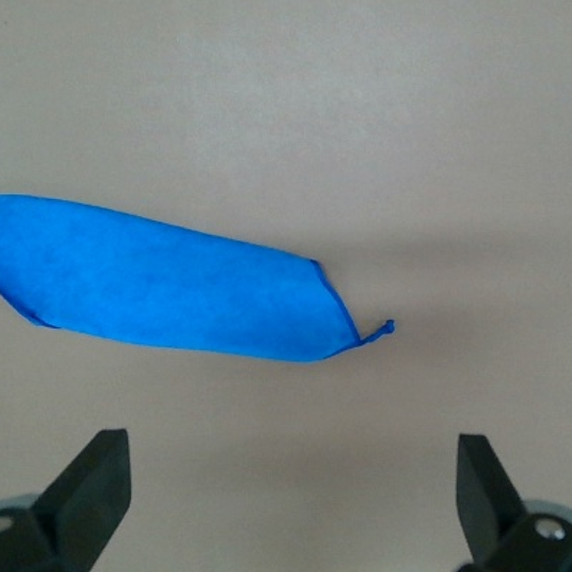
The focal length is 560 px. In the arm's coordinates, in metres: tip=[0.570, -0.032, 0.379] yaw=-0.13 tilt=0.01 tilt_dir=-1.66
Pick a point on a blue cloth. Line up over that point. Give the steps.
Blue cloth: pixel (79, 268)
Where the gripper would land: (320, 255)
Error right in the picture ≈ -0.231 m
Error up in the picture ≈ -0.009 m
Picture right, in the arm's axes = (cos(yaw), sin(yaw)) = (cos(-0.13), sin(-0.13)) = (0.992, -0.130)
Picture up, in the arm's axes = (-sin(yaw), cos(yaw)) = (0.130, 0.992)
Move = error right × picture right + error up × picture up = -0.231 × (0.992, -0.130) + (-0.009) × (0.130, 0.992) = (-0.230, 0.021) m
Target = tip + move = (0.570, -0.032) + (-0.230, 0.021) = (0.340, -0.011) m
Length of the move = √((-0.230)² + 0.021²) = 0.231 m
Lined up already (within 0.02 m)? 0.231 ≥ 0.02, so no
